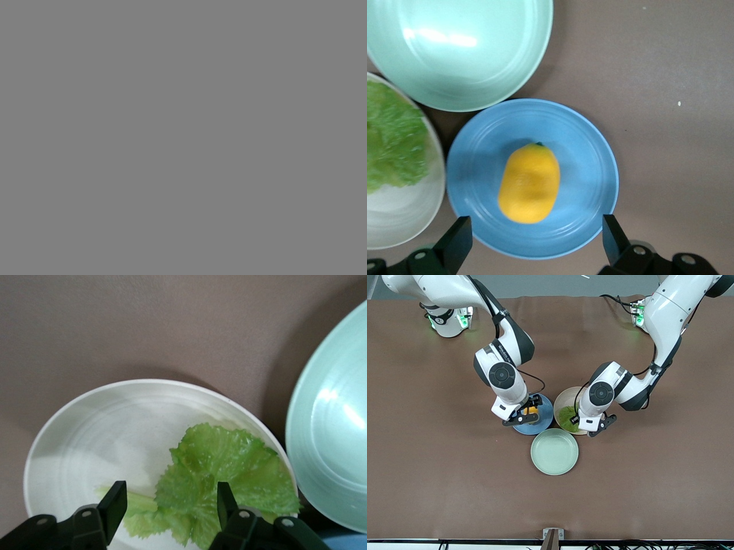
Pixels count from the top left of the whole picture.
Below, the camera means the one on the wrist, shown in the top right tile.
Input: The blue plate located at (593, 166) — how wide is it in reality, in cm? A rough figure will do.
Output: 20 centimeters.
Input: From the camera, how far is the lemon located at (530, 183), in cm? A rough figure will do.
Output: 22 centimeters.
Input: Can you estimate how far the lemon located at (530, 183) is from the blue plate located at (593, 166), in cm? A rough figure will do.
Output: 8 centimeters.
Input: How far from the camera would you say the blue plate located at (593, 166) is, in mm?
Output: 256 millimeters.
